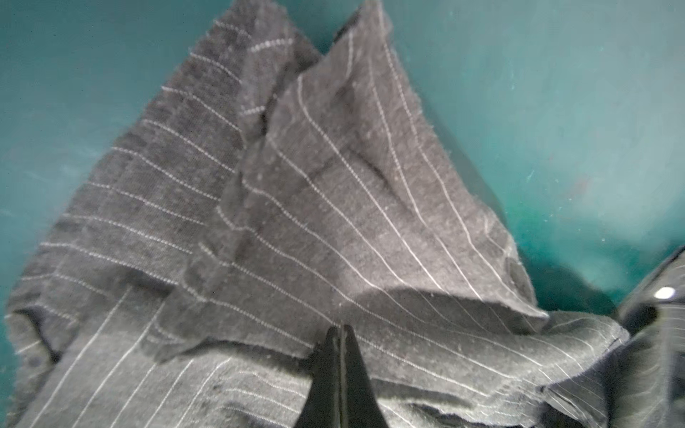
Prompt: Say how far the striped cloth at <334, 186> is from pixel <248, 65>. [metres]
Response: Close to 0.044 m.

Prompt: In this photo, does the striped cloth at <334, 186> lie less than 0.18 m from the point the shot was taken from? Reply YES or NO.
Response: YES

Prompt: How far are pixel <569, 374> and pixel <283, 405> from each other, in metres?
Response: About 0.163 m apart.

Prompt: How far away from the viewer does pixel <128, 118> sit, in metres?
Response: 0.069 m from the camera.

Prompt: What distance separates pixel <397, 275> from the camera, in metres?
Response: The depth is 0.110 m.

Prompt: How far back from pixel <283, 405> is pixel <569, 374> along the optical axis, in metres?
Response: Around 0.021 m, I think.

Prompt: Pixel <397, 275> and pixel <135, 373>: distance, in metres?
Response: Just about 0.110 m.

